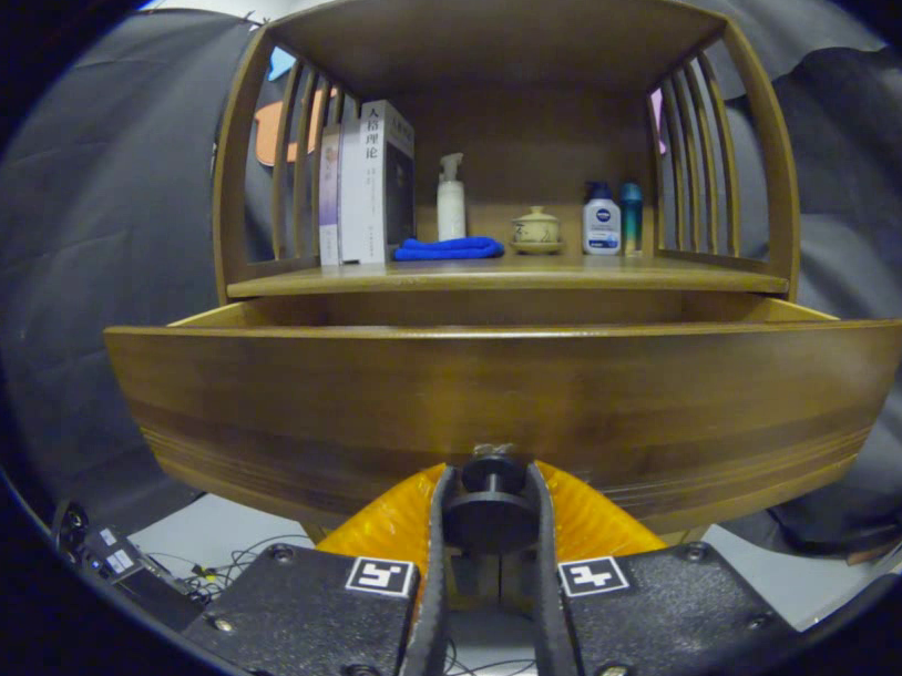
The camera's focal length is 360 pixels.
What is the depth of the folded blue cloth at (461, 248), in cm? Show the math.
Physical size ≈ 14.6 cm
Edge pixels: (393, 250), (503, 247)
Size in pixels = sqrt((503 - 393)^2 + (250 - 247)^2) = 110 px
Depth = focal length * physical size / size in pixels = 360 * 14.6 / 110 = 47.8 cm
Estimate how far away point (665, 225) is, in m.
0.533
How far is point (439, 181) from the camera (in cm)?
57.1
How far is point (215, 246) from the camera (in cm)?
25.4
